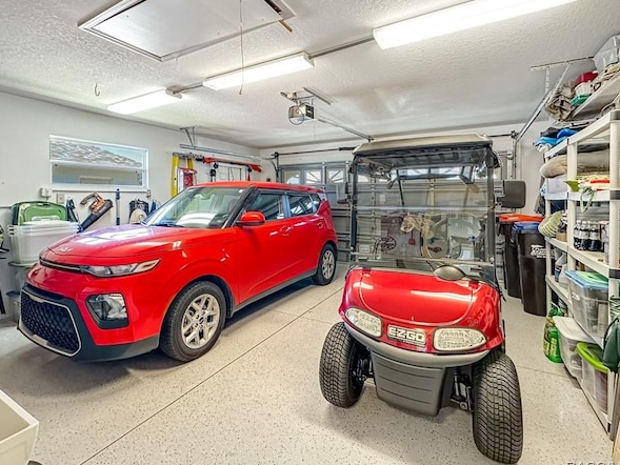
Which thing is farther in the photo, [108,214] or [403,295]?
[108,214]

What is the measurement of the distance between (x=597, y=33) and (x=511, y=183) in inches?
62.0

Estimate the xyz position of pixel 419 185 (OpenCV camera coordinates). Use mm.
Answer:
(846, -361, 2286)

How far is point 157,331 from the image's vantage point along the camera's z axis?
2.41m

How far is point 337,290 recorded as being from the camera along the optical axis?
4.71m

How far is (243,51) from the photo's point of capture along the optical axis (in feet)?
8.62

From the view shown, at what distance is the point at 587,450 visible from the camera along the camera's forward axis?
1.63m

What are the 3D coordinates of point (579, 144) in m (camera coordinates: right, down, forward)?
(2.30, -0.75, 2.50)

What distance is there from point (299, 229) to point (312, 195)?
31.3 inches

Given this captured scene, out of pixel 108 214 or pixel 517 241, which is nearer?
pixel 517 241

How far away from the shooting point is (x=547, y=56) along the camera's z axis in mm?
2693

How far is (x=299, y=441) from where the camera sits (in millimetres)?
1770

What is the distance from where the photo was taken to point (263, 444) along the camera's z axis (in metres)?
1.76

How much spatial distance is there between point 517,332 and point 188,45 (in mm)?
4143

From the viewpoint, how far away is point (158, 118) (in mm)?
4895

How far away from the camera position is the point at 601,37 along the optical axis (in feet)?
7.63

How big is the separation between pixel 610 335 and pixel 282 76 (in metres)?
3.37

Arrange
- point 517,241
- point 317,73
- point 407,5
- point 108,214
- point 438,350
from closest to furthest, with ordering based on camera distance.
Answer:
point 438,350 → point 407,5 → point 317,73 → point 517,241 → point 108,214

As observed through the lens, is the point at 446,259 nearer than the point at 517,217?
Yes

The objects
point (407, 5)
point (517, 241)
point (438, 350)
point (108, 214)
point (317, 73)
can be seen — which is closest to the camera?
point (438, 350)

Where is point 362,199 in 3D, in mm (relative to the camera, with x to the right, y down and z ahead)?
(414, -259, 2325)

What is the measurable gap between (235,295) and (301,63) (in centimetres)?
232

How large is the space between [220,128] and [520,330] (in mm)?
5558
